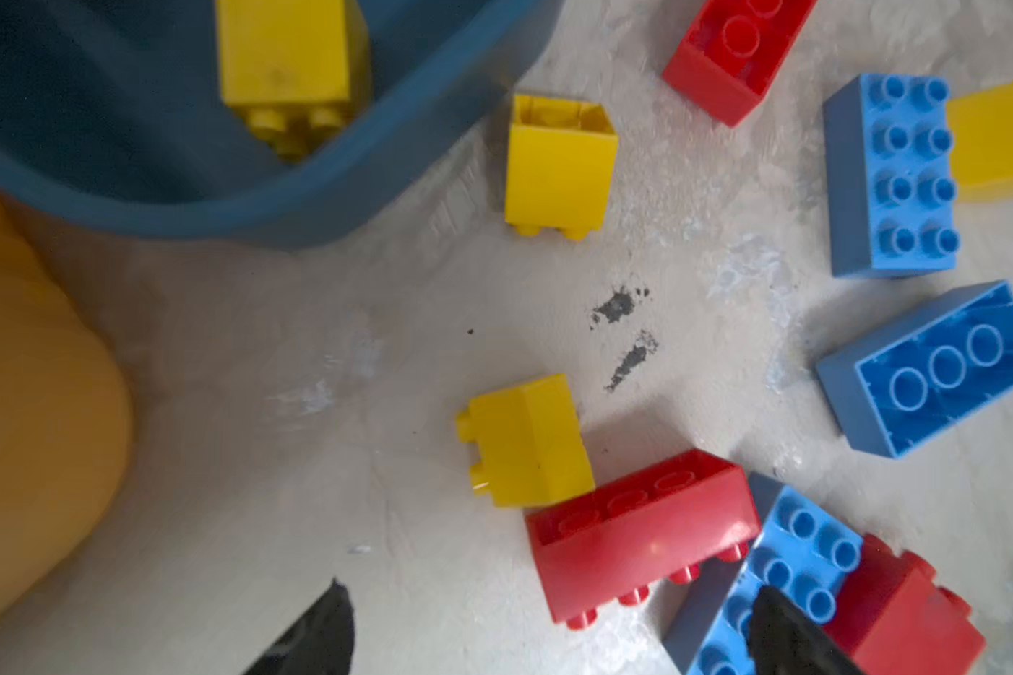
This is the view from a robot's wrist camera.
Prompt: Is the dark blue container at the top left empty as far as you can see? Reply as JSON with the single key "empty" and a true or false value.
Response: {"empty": false}

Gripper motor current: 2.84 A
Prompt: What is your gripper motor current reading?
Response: 2.84 A

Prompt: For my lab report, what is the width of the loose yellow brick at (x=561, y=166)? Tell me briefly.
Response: Somewhere near 3.2 centimeters.

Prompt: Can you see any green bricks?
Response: No, none are green.

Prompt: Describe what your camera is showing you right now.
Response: I'm looking down at toy building bricks in red, yellow and blue, scattered over a pale, scuffed surface. Part of a dark blue container is at the top left, and a rounded orange-yellow object is at the left edge. The dark tips of what look like my gripper fingers show along the bottom.

